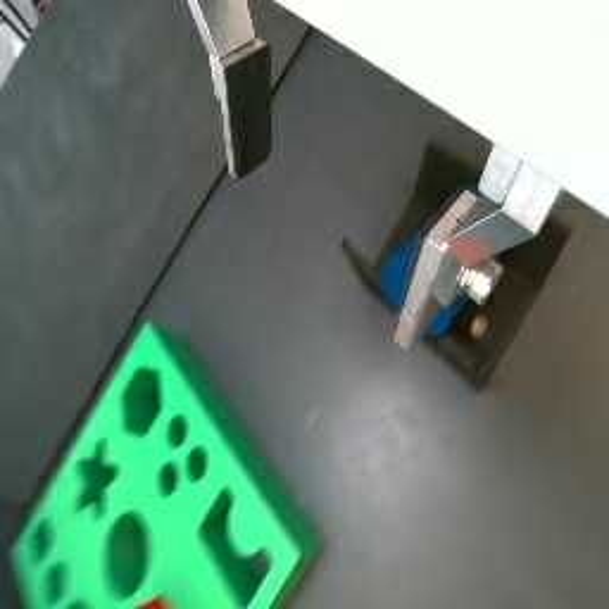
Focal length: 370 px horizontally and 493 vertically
The depth of the fixture @ (517, 286) is twenty-nine centimetres.
The image puts the spot at pixel (236, 165) at a depth of sixteen centimetres.
Of the pair the spot at pixel (457, 329) and the spot at pixel (227, 51), the one farther out is the spot at pixel (457, 329).
